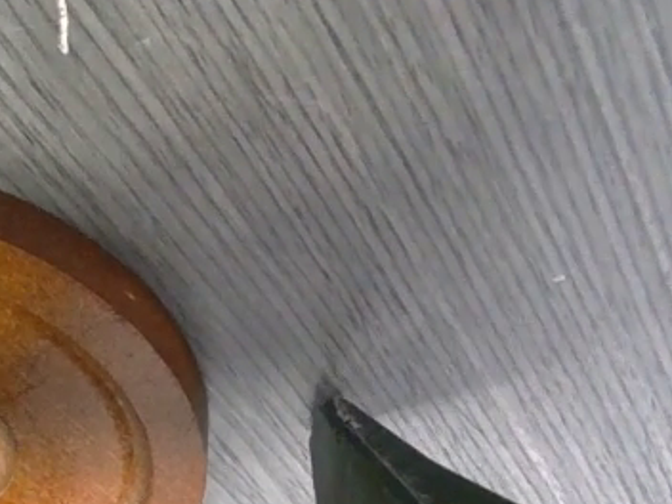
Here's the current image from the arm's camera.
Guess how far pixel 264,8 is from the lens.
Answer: Approximately 10.6 centimeters.
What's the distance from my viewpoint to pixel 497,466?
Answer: Approximately 16.4 centimeters.
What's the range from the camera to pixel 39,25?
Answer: Approximately 10.3 centimeters.
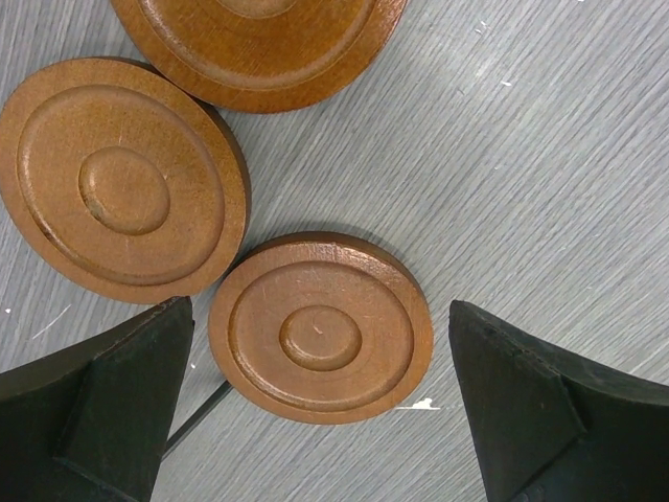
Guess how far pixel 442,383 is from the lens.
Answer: Approximately 24.0 centimeters.
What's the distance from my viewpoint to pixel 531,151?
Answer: Approximately 18.3 centimeters.
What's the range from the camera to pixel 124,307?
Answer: Approximately 23.1 centimeters.
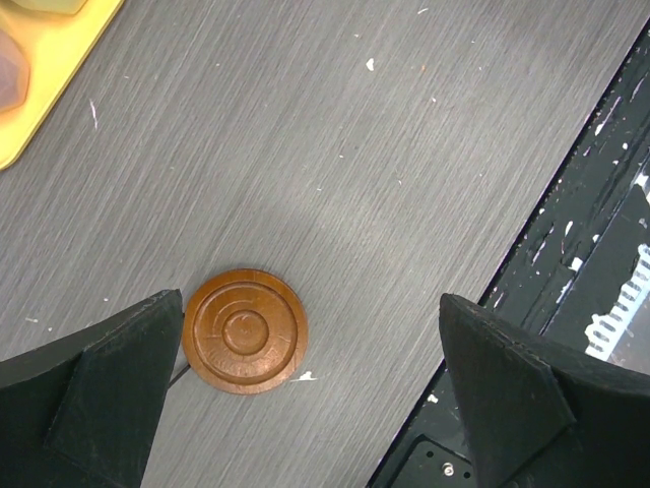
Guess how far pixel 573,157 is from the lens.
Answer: Approximately 39.7 centimeters.
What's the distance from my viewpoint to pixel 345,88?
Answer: Approximately 38.2 centimeters.
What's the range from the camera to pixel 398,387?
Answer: Approximately 39.9 centimeters.
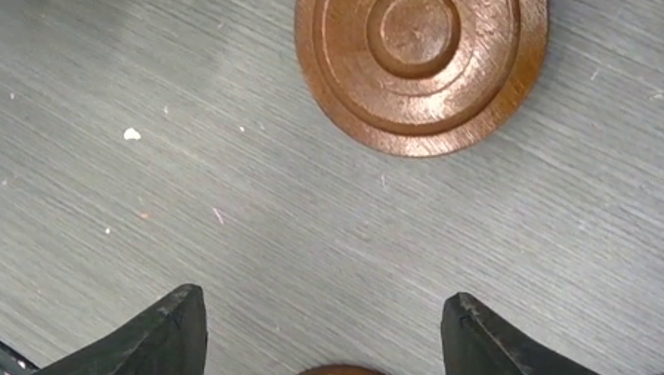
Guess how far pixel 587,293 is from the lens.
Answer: Approximately 28.8 centimeters.
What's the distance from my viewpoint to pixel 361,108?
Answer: Approximately 29.3 centimeters.
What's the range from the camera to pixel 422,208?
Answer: Approximately 30.5 centimeters.
